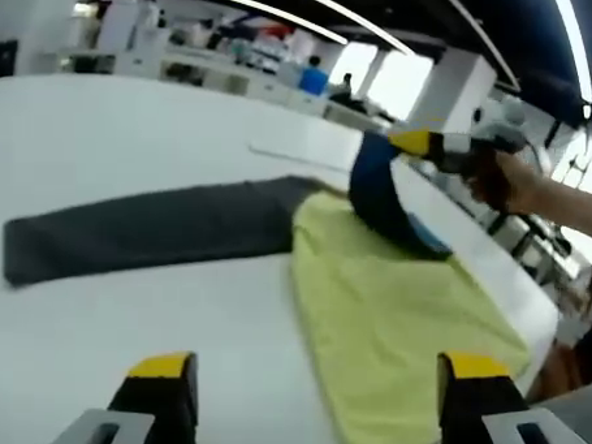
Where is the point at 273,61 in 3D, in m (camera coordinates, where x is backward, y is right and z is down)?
(-5.390, -0.541, -3.549)

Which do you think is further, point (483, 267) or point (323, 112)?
point (323, 112)

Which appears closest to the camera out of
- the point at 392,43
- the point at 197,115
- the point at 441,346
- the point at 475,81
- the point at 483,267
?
the point at 441,346

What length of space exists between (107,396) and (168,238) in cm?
15.6

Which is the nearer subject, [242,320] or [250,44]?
[242,320]

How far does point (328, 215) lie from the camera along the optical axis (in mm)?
383

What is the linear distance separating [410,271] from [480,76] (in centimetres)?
472.3

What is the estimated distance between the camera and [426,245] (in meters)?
0.41

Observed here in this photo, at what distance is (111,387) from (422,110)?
494.8 centimetres

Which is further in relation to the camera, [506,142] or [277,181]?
[277,181]

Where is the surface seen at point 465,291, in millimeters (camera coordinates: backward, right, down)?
(-359, 260, 104)

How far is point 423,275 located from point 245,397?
0.963ft

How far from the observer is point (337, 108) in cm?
258.7

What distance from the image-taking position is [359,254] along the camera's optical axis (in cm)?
32.6

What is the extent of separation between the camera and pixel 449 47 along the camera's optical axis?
3.54 meters

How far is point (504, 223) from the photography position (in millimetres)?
891

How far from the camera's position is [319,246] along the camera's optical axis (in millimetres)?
295

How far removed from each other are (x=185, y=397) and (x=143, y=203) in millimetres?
243

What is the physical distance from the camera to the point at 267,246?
284 mm

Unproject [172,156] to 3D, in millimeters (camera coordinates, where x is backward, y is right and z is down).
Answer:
(-379, -186, -99)

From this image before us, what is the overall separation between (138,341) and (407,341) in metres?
0.23

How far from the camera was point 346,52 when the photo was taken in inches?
239.84

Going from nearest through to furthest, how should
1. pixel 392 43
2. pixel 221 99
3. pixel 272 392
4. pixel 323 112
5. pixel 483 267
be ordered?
pixel 272 392 → pixel 483 267 → pixel 221 99 → pixel 323 112 → pixel 392 43
